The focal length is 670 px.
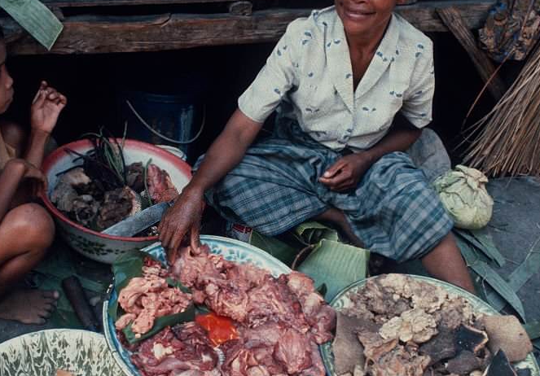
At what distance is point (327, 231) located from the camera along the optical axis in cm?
311

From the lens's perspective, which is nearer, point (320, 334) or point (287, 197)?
point (320, 334)

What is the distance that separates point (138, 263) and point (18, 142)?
914 millimetres

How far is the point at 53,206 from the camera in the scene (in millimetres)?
2890

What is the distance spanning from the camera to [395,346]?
238cm

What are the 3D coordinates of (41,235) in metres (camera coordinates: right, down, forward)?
(-0.87, 0.18, 2.50)

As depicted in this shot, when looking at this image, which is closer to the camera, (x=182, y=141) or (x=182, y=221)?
(x=182, y=221)

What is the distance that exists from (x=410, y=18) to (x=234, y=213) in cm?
141

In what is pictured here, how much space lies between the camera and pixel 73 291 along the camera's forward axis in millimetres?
2810

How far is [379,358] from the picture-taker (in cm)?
236

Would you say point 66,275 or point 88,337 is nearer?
point 88,337

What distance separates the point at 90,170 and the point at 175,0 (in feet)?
2.91

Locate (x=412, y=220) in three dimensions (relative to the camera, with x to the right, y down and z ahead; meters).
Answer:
(0.61, 0.14, 2.92)

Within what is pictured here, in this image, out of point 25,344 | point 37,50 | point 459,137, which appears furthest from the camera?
point 459,137

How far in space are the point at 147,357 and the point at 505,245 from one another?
2.15 m

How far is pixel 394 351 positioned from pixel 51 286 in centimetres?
151

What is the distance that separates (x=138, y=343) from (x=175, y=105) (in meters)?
1.55

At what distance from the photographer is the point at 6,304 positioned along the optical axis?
107 inches

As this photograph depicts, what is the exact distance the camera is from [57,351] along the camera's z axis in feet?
7.83

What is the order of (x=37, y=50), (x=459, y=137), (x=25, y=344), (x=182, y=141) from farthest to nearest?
(x=459, y=137) → (x=182, y=141) → (x=37, y=50) → (x=25, y=344)

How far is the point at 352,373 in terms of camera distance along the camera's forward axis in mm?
2371

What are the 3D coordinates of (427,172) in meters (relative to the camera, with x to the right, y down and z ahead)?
(0.86, -0.09, 3.75)

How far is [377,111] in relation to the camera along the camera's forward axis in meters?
2.99
